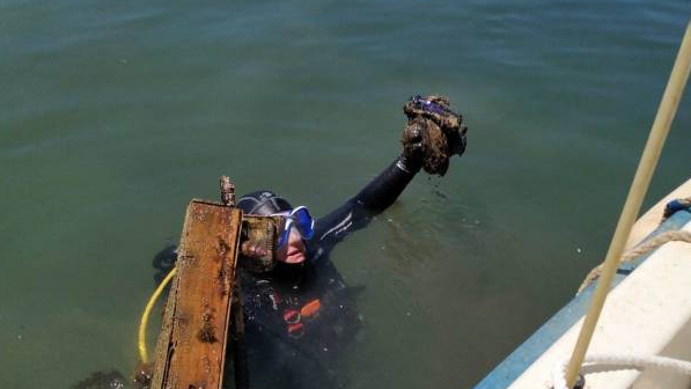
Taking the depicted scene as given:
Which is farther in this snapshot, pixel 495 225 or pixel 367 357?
pixel 495 225

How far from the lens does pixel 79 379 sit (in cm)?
365

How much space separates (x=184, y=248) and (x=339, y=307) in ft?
5.04

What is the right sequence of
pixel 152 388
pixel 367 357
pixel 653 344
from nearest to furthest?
pixel 653 344 → pixel 152 388 → pixel 367 357

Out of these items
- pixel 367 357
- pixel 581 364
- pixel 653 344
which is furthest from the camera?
pixel 367 357

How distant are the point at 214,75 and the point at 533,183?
9.90ft

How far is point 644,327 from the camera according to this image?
210cm

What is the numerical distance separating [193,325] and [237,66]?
4240mm

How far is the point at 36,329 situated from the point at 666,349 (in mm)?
3383

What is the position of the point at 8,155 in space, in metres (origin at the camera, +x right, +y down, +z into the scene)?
(-2.62, -0.30, 5.22)

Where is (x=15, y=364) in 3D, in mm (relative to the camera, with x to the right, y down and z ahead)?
(-1841, 946, 3732)

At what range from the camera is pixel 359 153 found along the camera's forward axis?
214 inches

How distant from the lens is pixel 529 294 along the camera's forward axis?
4.32m

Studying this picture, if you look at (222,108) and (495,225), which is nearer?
(495,225)

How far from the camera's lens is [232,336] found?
9.97 ft

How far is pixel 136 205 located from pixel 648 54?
512 centimetres

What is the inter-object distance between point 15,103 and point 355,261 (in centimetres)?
339

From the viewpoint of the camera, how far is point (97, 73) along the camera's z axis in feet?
20.3

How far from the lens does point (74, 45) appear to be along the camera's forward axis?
6.58 meters

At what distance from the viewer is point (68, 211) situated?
189 inches

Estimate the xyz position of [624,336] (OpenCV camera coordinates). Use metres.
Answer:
(0.85, 0.43, 2.06)

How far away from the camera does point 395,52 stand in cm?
668
